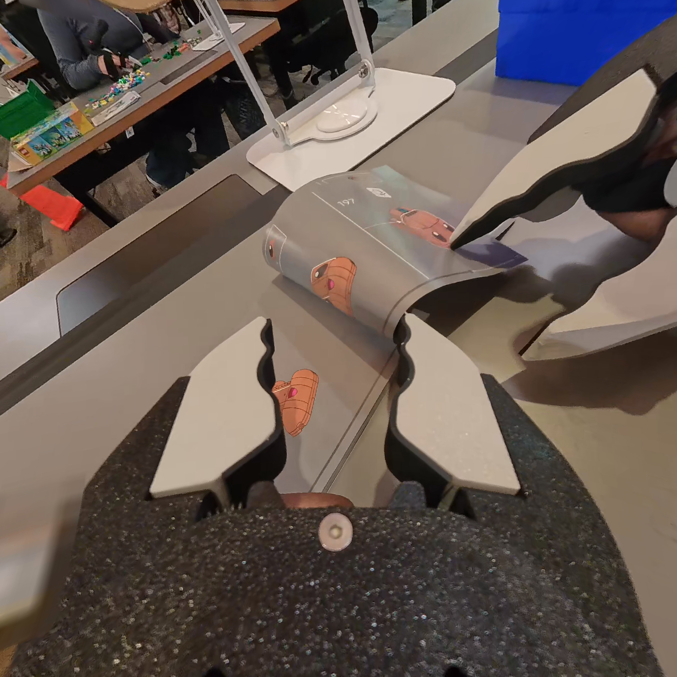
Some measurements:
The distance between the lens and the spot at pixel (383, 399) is 174mm.
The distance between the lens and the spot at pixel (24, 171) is 1060mm.
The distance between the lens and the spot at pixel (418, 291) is 143mm.
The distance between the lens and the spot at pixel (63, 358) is 272mm.
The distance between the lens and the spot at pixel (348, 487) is 156mm.
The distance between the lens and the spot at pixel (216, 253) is 290mm.
